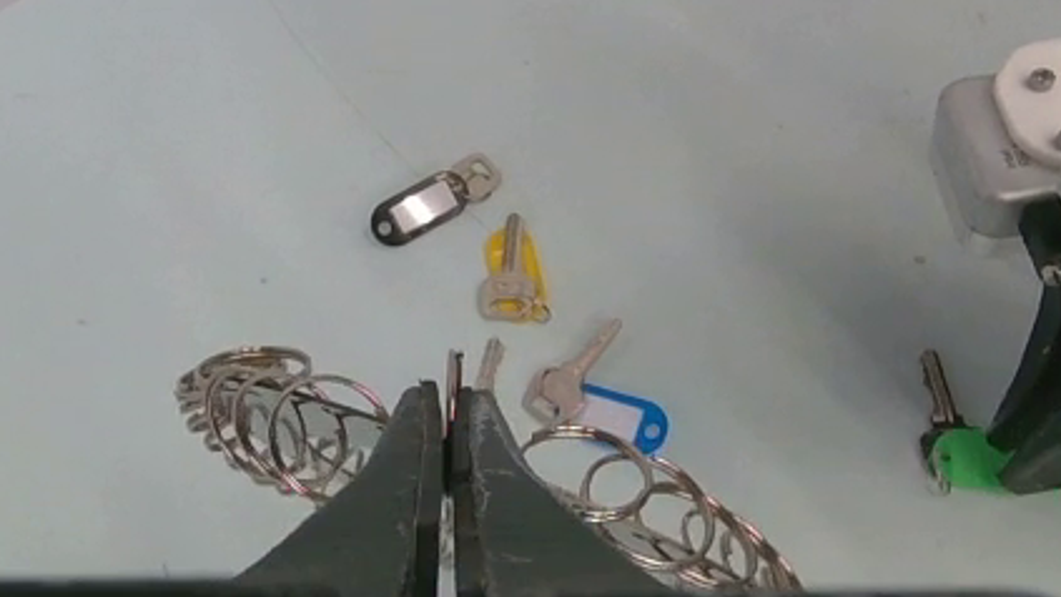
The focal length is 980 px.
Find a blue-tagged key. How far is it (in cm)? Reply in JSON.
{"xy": [633, 417], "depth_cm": 39.0}
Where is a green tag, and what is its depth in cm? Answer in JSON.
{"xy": [966, 462], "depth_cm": 36.0}
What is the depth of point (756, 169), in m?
0.44
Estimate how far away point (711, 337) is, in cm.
40.7
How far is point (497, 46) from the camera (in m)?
0.50
